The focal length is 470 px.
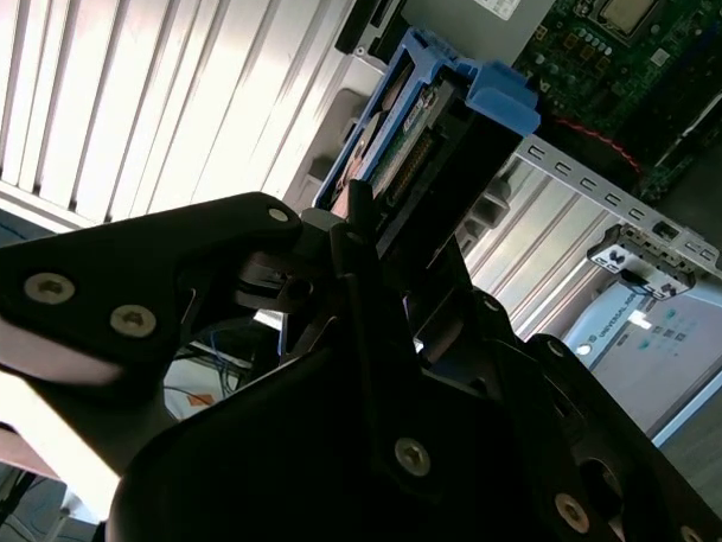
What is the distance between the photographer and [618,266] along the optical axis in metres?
0.393

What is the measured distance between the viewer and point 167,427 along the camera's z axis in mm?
70

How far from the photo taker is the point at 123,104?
46.2 cm

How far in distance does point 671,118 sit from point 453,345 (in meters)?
0.387

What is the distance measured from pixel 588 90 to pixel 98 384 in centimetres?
47.1

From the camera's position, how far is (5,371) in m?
0.066

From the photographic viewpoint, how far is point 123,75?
0.447 m

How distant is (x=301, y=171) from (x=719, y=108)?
1.304 ft

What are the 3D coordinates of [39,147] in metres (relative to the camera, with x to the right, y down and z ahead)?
(-0.339, -0.130, 0.488)

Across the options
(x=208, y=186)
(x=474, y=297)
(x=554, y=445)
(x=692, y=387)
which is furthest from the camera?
(x=692, y=387)

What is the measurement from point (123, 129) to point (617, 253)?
48.1 centimetres

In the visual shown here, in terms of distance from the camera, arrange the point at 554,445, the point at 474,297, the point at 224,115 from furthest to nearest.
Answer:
1. the point at 224,115
2. the point at 474,297
3. the point at 554,445

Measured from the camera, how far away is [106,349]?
0.212ft

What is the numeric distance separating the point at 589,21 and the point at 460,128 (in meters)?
0.364

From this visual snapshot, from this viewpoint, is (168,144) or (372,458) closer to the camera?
(372,458)

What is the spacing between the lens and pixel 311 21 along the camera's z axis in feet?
1.372

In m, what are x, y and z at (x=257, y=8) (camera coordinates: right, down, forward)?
(-0.093, -0.235, 0.414)

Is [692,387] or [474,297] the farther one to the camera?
[692,387]

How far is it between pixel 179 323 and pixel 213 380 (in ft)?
5.172

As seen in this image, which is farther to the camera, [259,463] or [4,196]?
[4,196]

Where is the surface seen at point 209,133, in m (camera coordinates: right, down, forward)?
(-0.155, -0.140, 0.475)

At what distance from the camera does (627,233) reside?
0.386m

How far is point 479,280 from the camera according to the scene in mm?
554
